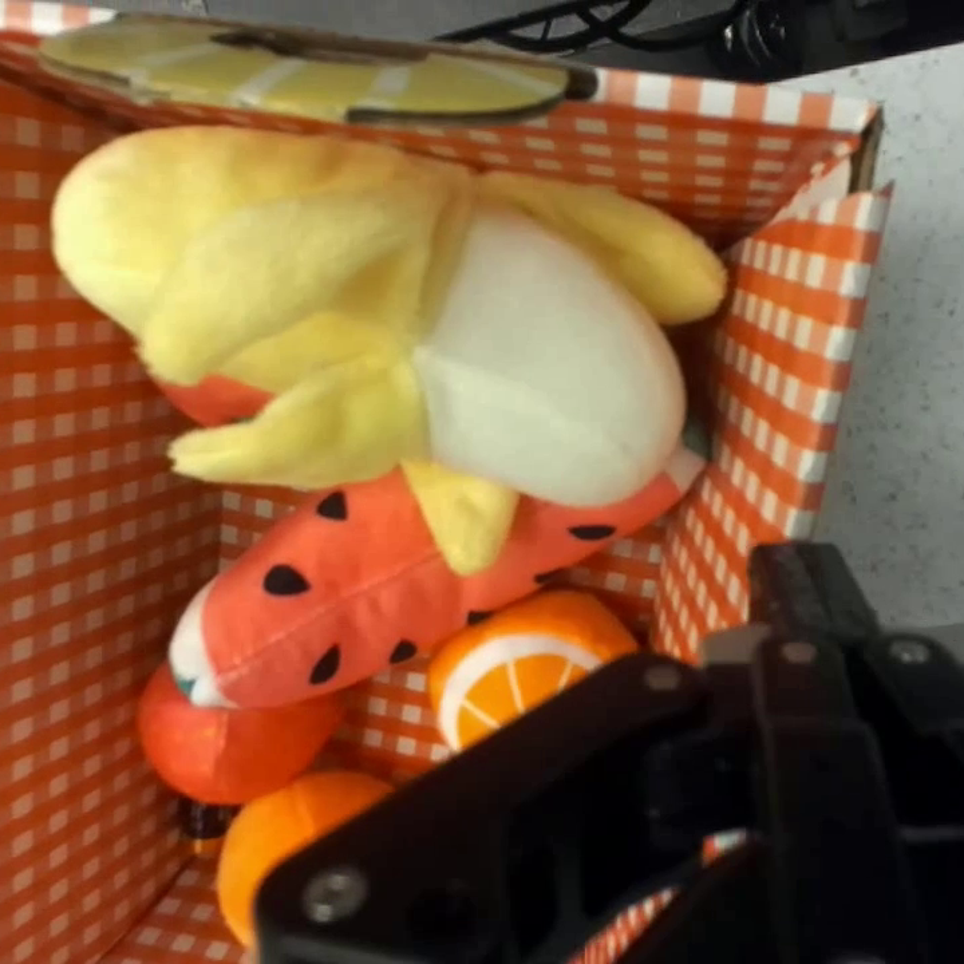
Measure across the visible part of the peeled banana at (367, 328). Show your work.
Physical size: about 12.4 cm
Opposite edges: (53, 230), (680, 427)
Apparent size = sqrt((680 - 53)^2 + (427 - 230)^2) = 657 px
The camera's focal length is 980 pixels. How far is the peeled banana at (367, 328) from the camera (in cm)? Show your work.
Depth = focal length * physical size / apparent size = 980 * 12.4 / 657 = 18.5 cm
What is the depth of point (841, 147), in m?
0.165
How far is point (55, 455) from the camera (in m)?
0.233
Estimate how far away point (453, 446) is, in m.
0.191
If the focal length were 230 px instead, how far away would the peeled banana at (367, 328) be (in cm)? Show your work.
Depth = focal length * physical size / apparent size = 230 * 12.4 / 657 = 4.3 cm
